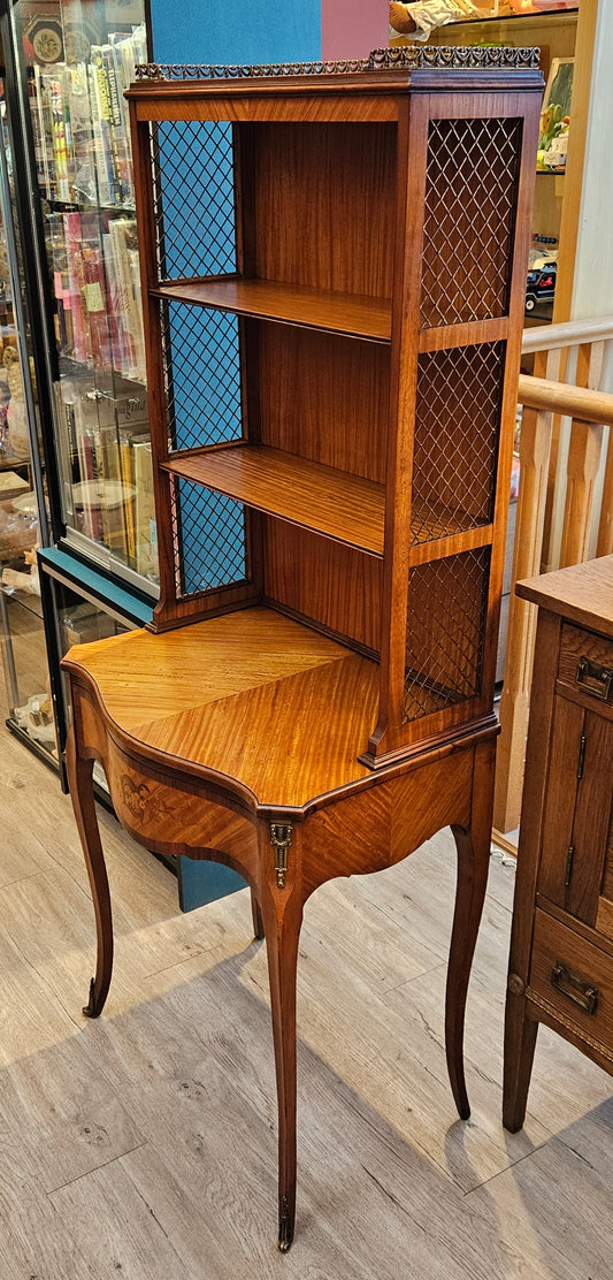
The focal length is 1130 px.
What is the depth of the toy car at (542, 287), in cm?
409.4
